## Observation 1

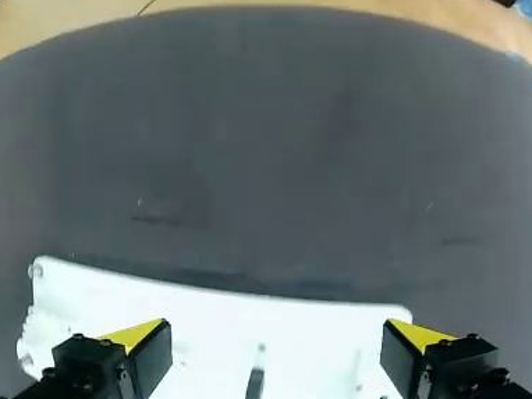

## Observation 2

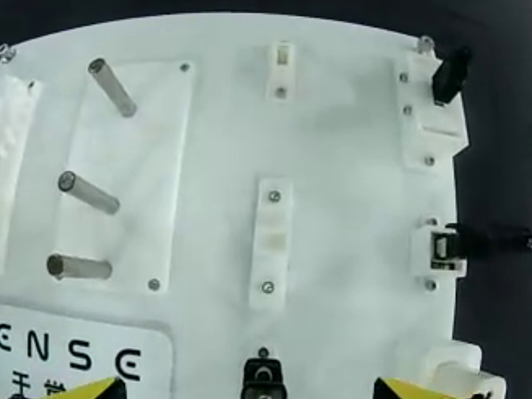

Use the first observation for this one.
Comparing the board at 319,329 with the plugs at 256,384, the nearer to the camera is the plugs.
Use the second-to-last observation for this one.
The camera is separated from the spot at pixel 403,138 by 18.0 cm.
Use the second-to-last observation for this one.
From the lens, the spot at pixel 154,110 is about 19.7 cm away.
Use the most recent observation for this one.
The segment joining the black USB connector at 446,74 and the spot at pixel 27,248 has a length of 22.2 cm.
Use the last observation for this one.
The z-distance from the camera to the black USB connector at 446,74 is 13.4 cm.
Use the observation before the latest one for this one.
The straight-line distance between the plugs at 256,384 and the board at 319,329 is 5.1 cm.
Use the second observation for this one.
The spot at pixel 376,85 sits 17.5 cm from the camera.
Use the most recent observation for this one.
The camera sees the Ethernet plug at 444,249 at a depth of 13.0 cm.
